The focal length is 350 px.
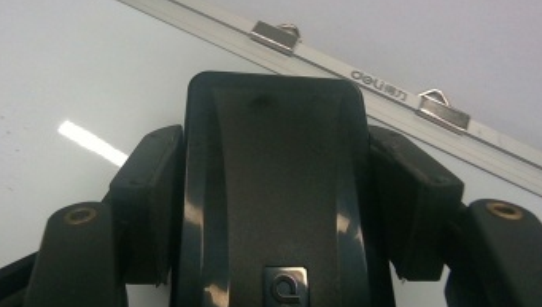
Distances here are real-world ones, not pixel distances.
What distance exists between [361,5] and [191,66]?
0.091 meters

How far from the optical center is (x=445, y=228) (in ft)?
0.237

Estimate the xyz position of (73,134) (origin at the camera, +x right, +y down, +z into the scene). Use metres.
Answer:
(-0.068, -0.007, 0.114)

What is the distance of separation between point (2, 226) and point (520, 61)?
219mm

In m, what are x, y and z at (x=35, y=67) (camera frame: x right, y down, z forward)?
(-0.089, -0.033, 0.124)

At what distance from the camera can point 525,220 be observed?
0.223ft

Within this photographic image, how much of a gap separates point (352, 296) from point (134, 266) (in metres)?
0.045

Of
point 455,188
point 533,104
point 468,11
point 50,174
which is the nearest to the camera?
point 455,188

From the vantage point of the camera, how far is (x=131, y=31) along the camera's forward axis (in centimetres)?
13.6

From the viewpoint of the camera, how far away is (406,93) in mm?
133

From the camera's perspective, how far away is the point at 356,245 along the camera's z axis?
7.7 centimetres

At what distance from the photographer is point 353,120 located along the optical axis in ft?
0.299

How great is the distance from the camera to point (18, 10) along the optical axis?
135 millimetres

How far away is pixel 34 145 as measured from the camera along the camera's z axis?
11.1 centimetres

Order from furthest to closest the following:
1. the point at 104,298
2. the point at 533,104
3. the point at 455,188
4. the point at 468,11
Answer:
the point at 468,11 → the point at 533,104 → the point at 455,188 → the point at 104,298

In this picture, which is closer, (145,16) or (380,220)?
(380,220)

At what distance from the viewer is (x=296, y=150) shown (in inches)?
3.34

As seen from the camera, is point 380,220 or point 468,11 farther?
point 468,11

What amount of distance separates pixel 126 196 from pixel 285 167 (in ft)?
0.119

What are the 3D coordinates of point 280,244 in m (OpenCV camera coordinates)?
(0.002, 0.019, 0.074)

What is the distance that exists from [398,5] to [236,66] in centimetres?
9.4

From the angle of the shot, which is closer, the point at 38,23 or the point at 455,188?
the point at 455,188
